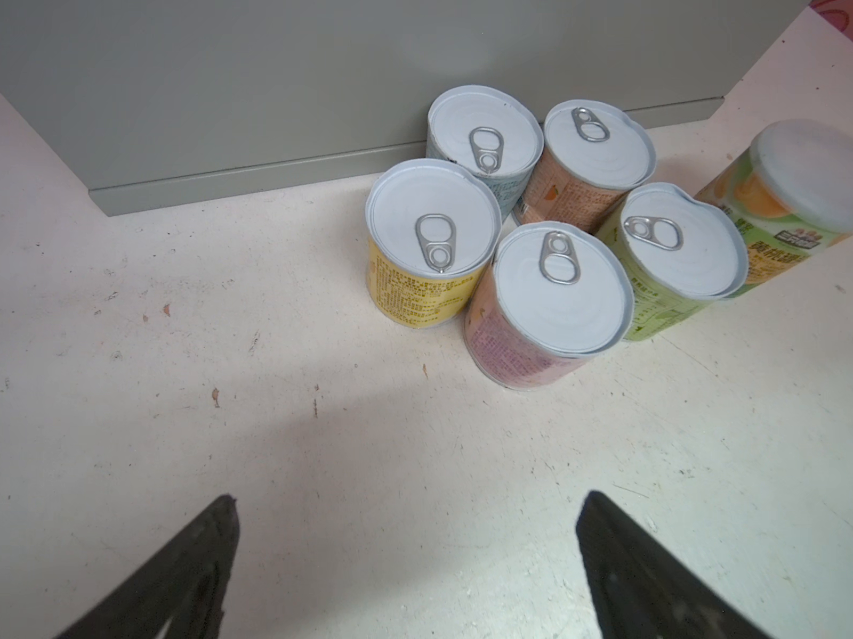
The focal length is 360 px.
For the TCP to aim directly at the plain-capped can at (677, 247), the required in-plane correction is 15.7 cm to the right and 2.8 cm up.
The forward distance from the fingertips along the gripper's pointing direction to the plain-capped can at (677, 247) is 13.4 cm.
